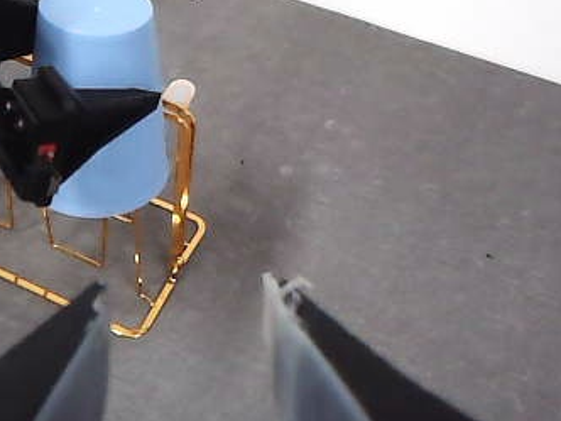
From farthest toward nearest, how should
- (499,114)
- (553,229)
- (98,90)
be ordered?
1. (499,114)
2. (553,229)
3. (98,90)

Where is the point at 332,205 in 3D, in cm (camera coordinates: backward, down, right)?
(-67.3, -0.5, 4.5)

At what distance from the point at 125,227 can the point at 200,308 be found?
96mm

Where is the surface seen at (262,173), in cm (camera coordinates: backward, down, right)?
(-68.3, -3.3, -1.6)

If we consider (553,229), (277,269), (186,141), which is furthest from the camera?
(553,229)

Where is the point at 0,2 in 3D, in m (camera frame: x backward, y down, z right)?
(-0.345, -0.099, -0.132)

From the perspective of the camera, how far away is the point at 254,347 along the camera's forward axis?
1.859ft

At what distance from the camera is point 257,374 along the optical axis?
1.813 feet

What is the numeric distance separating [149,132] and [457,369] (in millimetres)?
317

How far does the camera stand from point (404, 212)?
0.685 metres

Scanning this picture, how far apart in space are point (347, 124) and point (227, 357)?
0.287m

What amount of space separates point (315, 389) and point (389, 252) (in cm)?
55.1

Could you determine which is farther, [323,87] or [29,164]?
[323,87]

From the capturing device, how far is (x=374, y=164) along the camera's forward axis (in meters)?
0.717

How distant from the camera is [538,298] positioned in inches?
25.47

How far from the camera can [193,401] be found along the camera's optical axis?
530 mm

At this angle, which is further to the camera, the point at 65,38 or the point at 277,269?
the point at 277,269

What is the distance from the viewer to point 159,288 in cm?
58.2

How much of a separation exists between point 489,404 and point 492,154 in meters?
0.269

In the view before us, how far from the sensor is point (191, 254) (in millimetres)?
610

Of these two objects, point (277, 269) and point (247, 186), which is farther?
point (247, 186)

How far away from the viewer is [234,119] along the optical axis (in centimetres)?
72.2

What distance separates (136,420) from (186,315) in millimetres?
90
